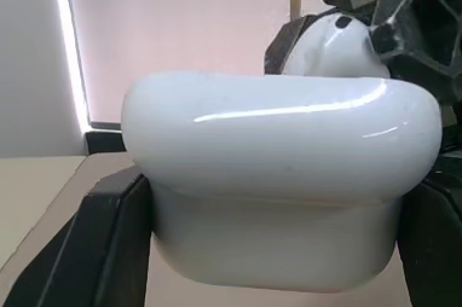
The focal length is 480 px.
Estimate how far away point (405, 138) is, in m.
0.075
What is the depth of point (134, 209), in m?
0.084
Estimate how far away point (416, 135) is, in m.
0.075
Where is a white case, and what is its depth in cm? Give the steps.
Pixel: (282, 177)
Edges: (148, 178), (414, 187)
Apparent size = √((414 - 148)² + (187 - 178)²) = 266 px
Real size ≈ 4.6 cm
Depth = focal length · real size / apparent size = 480 · 4.6 / 266 = 8.3 cm
